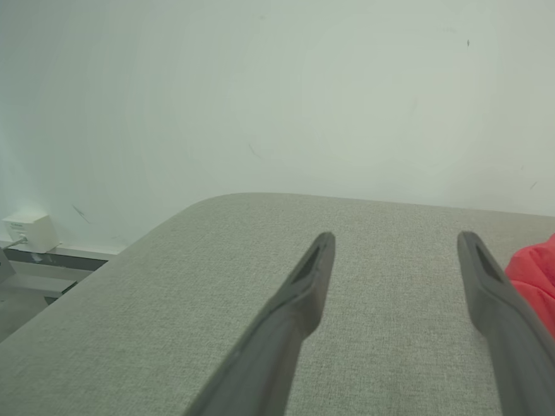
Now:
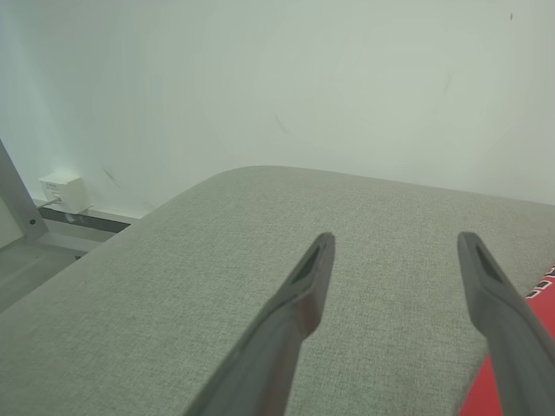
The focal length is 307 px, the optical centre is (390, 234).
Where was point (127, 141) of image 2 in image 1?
[97, 176]
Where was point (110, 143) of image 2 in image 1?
[80, 179]
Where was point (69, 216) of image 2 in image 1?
[35, 256]
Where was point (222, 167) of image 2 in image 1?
[197, 197]
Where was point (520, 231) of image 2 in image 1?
[487, 240]
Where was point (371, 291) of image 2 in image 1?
[352, 307]
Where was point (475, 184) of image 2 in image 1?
[445, 199]
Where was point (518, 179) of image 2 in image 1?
[484, 191]
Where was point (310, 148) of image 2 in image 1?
[285, 173]
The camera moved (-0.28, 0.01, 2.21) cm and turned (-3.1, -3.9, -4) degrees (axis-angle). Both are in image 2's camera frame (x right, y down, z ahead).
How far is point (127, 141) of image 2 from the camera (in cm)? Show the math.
In image 1: (97, 176)
Lens distortion: too large to triangulate
Estimated depth ≈ 67.3 cm
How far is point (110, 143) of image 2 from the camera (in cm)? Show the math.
In image 1: (80, 179)
Lens distortion: too large to triangulate
Estimated depth ≈ 68.1 cm
